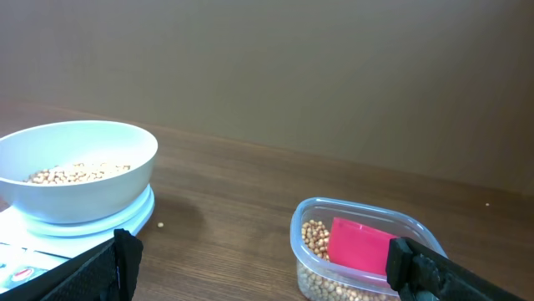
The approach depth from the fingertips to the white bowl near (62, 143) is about 0.26 metres.
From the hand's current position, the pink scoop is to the right.
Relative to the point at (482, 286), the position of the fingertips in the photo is higher.
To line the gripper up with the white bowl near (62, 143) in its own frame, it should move 0.27 metres to the left and 0.07 metres down.
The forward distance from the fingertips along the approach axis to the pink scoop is 0.14 metres.
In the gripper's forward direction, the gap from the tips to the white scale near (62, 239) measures 0.15 metres.
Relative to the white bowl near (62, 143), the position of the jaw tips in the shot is lower.
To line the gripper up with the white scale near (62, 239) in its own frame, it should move 0.22 metres to the left and 0.13 metres down.
